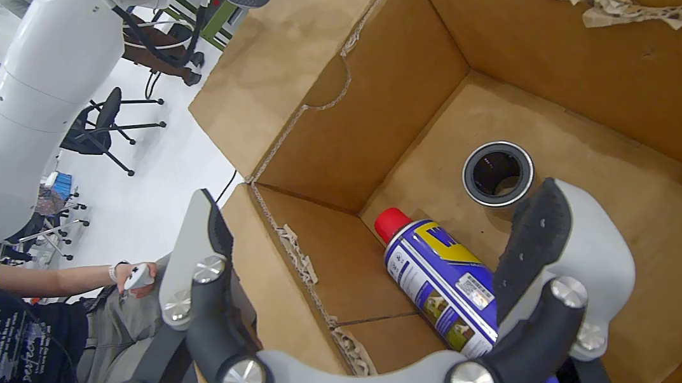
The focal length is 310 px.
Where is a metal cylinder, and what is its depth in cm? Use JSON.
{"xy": [499, 174], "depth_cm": 25.7}
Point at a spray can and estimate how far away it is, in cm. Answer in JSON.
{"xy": [440, 277], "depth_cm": 23.1}
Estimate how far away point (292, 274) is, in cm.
19.6
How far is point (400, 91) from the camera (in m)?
0.31
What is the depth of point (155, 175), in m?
2.25
